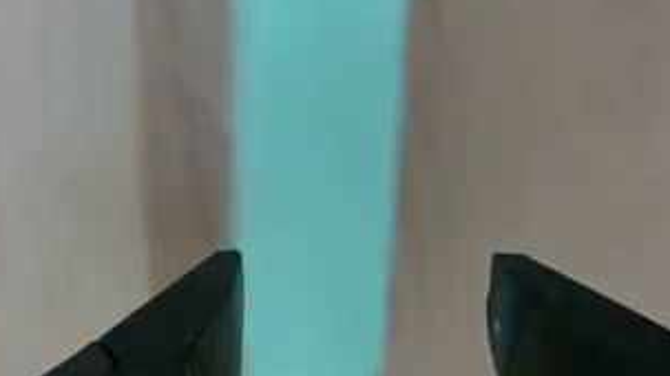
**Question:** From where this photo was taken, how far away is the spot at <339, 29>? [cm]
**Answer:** around 12.0 centimetres

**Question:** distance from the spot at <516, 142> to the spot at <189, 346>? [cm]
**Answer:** around 12.5 centimetres

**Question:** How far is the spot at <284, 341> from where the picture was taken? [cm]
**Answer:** around 13.9 centimetres

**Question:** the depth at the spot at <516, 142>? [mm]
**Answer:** around 180 millimetres

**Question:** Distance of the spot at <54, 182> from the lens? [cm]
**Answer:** around 16.7 centimetres

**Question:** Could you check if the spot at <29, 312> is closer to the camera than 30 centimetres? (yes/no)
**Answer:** yes

